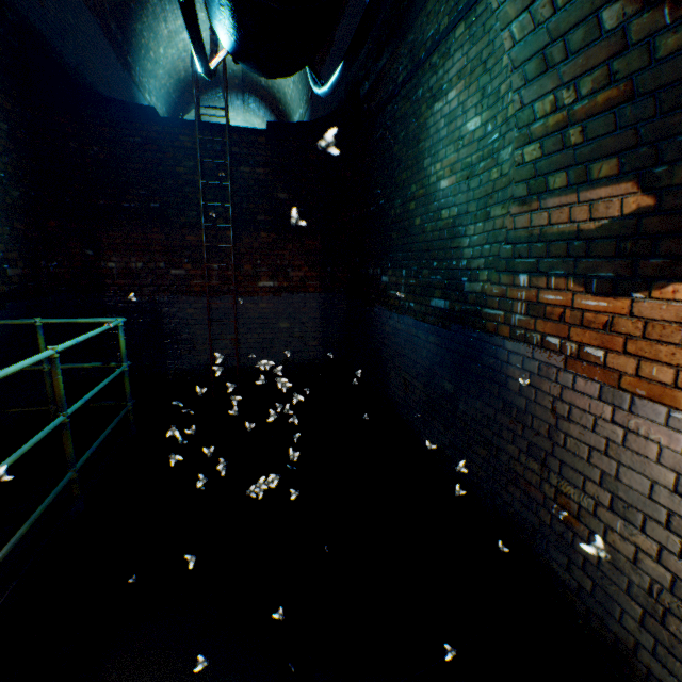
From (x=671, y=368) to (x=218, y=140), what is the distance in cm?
593

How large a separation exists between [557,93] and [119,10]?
10425 millimetres

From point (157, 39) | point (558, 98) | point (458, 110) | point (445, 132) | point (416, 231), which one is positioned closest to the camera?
point (558, 98)

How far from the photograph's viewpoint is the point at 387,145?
450 centimetres

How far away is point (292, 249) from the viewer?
6.11m

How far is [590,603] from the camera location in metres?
1.92

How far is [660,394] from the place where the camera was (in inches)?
60.6

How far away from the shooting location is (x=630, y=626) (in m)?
1.72

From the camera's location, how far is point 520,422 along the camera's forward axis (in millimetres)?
2385

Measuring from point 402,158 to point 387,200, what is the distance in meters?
0.58

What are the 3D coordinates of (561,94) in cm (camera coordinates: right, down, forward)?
(107, -120, 166)

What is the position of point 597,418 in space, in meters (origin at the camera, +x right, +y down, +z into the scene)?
(1.38, 0.42, 1.83)

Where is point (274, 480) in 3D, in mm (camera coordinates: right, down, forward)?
(-229, 477, 1170)

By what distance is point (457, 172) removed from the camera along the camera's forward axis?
3012 millimetres

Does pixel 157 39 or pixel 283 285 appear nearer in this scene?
pixel 283 285

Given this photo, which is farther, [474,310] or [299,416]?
[299,416]

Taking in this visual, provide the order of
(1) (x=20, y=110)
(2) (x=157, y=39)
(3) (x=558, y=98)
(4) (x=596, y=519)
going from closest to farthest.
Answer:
(3) (x=558, y=98) → (4) (x=596, y=519) → (1) (x=20, y=110) → (2) (x=157, y=39)

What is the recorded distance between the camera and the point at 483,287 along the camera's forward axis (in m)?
2.68

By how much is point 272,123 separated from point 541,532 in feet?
20.9

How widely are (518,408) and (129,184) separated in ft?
20.0

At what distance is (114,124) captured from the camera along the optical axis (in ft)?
16.7

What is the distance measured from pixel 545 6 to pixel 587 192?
2.73 ft

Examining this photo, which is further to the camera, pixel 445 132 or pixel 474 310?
pixel 445 132
